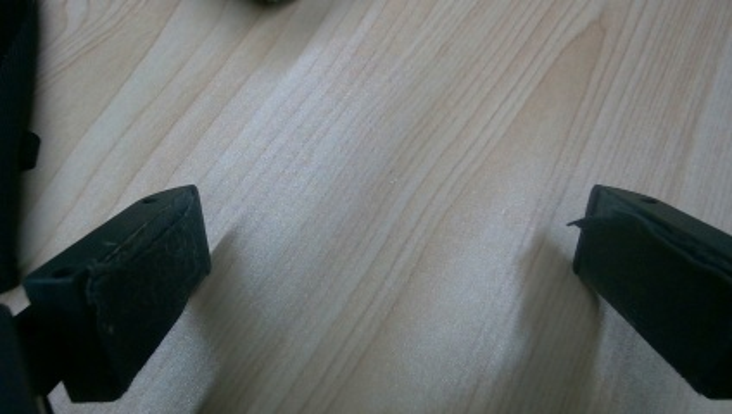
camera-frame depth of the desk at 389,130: The depth is 0.111 m.
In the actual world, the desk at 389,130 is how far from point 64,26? The distance is about 0.116 m.
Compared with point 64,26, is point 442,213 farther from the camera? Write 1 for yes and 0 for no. 0
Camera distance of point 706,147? Looks like 0.110 m.
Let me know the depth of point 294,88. Roughly 0.116 m from the viewpoint.
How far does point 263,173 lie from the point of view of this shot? The camera is 0.105 m from point 263,173.
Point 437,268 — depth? That's 0.095 m.
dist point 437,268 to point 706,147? Around 0.090 m, point to point.
